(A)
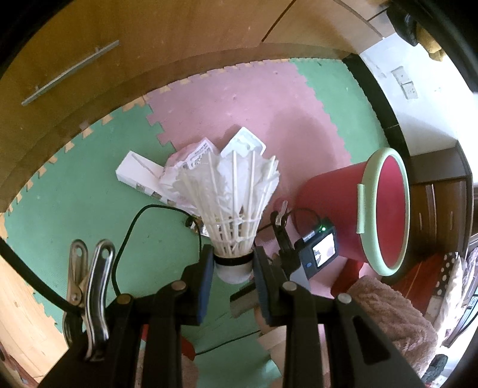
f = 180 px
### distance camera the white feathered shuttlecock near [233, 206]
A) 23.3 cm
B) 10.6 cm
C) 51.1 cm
B)

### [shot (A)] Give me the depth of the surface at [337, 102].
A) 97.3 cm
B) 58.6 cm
B)

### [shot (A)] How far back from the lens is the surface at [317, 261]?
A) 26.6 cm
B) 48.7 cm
A)

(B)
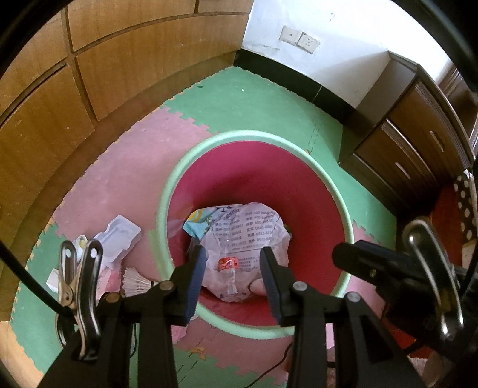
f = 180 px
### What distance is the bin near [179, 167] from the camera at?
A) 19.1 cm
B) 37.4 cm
A)

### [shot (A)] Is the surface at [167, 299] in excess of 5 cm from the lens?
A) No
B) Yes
B)

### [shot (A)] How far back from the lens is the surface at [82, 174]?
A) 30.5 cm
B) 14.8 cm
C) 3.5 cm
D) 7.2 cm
A)

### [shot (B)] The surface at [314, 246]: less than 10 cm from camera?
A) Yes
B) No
B)

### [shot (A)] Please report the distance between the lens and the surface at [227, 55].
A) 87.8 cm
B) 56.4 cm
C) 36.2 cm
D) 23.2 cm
C)

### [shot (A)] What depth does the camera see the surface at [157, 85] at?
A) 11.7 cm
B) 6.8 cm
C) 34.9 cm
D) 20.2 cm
C)

